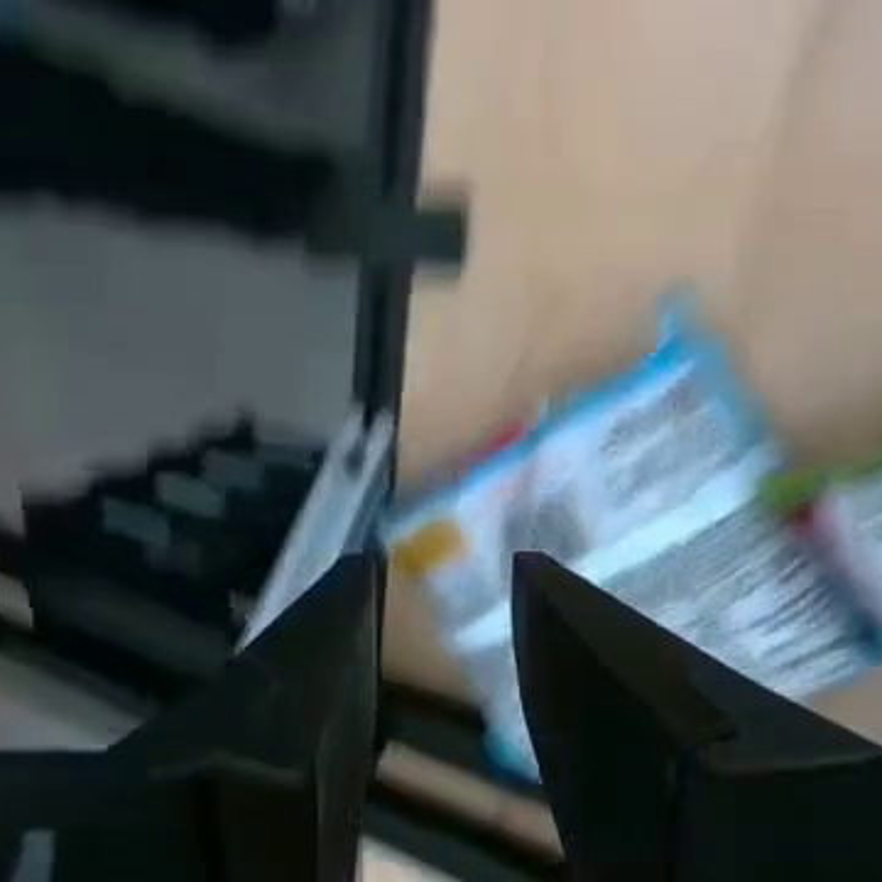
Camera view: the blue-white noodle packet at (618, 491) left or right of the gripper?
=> Right
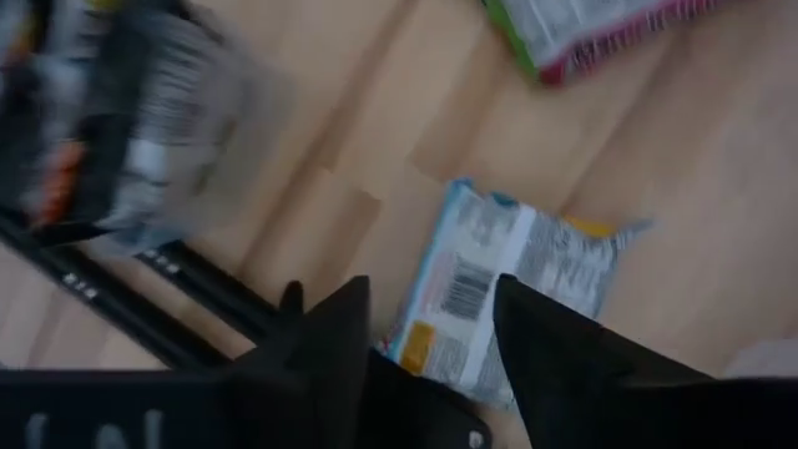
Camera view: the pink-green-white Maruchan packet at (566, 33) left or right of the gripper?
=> Right
